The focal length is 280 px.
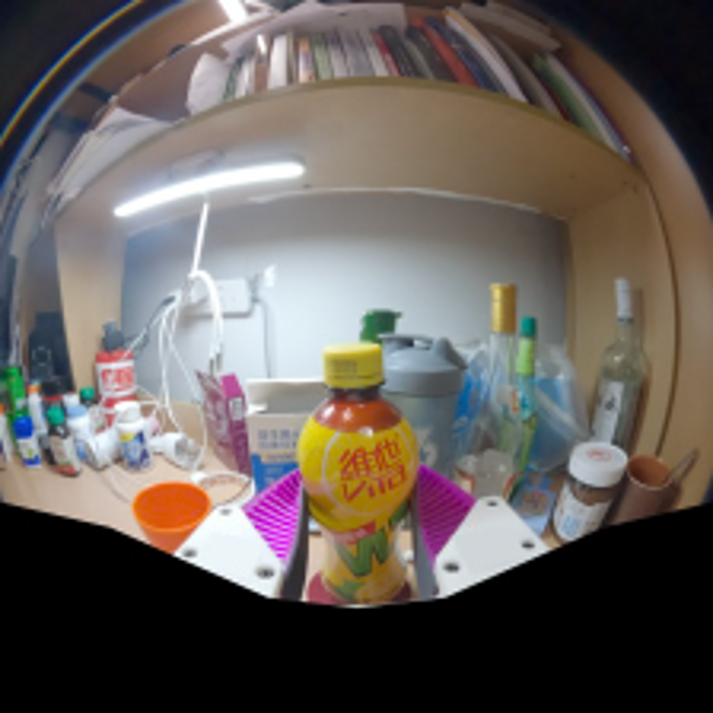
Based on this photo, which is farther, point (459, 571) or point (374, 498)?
point (374, 498)

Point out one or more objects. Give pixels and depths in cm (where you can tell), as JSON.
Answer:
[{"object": "desk", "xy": [192, 479]}, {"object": "yellow-capped drink bottle", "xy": [361, 472], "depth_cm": 9.4}, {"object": "bookshelf", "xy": [383, 65]}]

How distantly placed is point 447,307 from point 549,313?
10.63 inches

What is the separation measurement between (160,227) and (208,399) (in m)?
0.529

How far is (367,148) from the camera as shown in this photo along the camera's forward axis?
0.271 metres

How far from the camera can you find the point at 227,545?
0.065 metres

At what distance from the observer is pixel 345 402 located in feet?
0.347

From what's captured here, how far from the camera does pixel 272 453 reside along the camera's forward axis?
0.315 m

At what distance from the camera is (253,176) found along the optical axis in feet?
0.886

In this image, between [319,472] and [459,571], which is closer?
[459,571]

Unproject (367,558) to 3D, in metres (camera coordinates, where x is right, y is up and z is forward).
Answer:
(0.005, -0.099, 0.108)

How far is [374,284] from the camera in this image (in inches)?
22.30

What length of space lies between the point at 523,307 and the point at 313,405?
0.519m

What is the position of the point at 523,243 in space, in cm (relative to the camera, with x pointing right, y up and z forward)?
(39.2, 26.5, 53.5)

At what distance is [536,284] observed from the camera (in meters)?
0.545

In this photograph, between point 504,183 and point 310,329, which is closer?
point 504,183

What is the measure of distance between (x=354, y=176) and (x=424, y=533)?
1.414 ft

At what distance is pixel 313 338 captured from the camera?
0.578 meters
